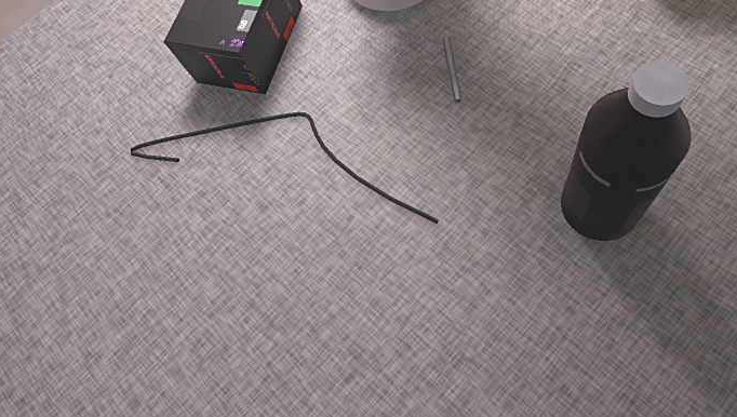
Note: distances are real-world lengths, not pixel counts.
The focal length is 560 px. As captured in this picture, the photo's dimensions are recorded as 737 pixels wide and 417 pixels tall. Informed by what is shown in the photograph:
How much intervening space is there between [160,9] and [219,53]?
18.1cm

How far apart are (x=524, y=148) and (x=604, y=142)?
0.160 metres

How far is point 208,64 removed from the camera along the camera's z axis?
556 mm

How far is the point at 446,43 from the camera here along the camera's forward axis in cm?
55.5

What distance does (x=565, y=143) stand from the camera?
0.499 m

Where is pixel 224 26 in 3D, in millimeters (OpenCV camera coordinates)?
(-135, -172, 533)

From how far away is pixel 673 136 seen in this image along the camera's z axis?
0.328 metres

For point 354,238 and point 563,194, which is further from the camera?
point 354,238

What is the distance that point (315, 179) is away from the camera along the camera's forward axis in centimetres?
53.3

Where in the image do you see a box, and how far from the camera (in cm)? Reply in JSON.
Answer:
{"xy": [236, 22], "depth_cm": 53.2}

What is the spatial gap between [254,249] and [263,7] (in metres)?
0.231

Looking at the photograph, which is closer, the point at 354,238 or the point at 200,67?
the point at 354,238

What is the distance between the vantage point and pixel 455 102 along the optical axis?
0.532m

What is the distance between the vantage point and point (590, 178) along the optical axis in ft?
1.247

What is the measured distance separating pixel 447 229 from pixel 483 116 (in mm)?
118

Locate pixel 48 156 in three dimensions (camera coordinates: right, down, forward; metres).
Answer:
(-0.331, -0.055, 0.603)

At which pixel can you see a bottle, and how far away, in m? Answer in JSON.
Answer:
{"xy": [627, 152], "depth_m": 0.337}

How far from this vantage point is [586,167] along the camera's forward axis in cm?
37.7

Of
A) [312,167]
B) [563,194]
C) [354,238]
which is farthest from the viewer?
[312,167]
